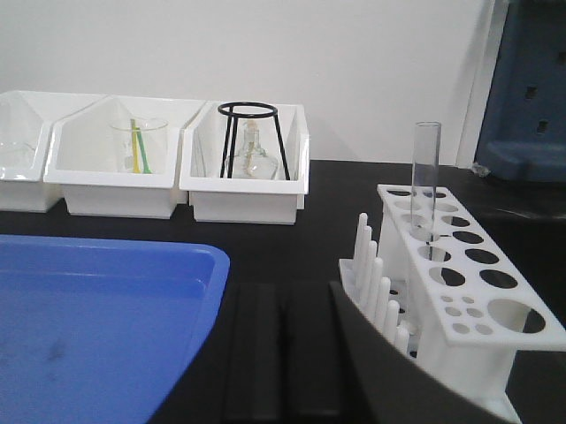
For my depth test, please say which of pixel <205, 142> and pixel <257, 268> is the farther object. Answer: Pixel <205, 142>
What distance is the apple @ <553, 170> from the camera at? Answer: I can't answer that: there isn't an apple in the photo.
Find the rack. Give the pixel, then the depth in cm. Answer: <460, 292>, 26.8 centimeters
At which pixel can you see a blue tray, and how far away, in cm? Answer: <89, 319>, 37.5 centimeters
